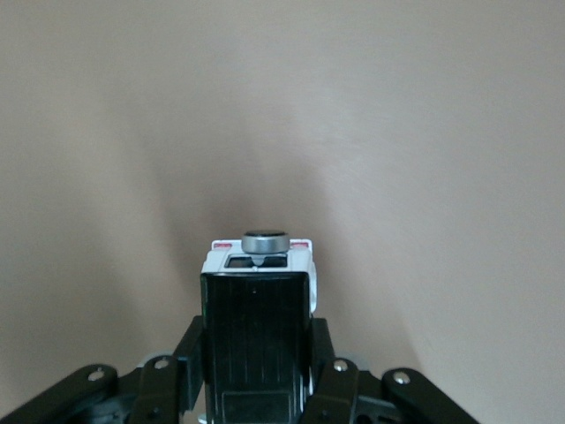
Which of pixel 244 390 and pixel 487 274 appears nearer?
pixel 244 390

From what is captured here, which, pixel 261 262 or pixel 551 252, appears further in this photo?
pixel 551 252

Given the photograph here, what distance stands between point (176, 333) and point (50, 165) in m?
0.153

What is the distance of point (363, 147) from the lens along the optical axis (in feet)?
0.766

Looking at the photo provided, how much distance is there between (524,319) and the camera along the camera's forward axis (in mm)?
239

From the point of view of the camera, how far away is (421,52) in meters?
0.226

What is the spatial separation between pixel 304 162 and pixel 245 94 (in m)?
0.061

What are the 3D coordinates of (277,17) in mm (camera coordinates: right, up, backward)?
(-5, 132, -228)

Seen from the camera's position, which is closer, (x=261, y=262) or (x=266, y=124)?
(x=261, y=262)

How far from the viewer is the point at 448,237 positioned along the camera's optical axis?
0.236m

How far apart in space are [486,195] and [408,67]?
10.2cm

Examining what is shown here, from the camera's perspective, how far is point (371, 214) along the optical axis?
23.7cm

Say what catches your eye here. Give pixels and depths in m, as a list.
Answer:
- jeep (257, 308): 0.142 m

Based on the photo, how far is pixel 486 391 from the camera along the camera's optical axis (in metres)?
0.245

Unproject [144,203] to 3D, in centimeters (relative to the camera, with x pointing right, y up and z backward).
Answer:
(-10.1, 0.7, -24.5)

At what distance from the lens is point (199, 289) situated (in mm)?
249

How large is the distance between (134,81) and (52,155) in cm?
8.2

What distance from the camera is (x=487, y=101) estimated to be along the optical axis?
0.742ft
